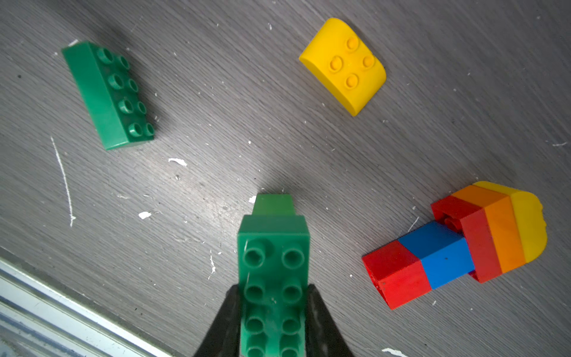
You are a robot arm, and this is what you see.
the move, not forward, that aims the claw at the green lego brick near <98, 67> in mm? Left: 117 millimeters, up: 91 millimeters.
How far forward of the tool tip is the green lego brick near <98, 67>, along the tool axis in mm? 83 millimeters.
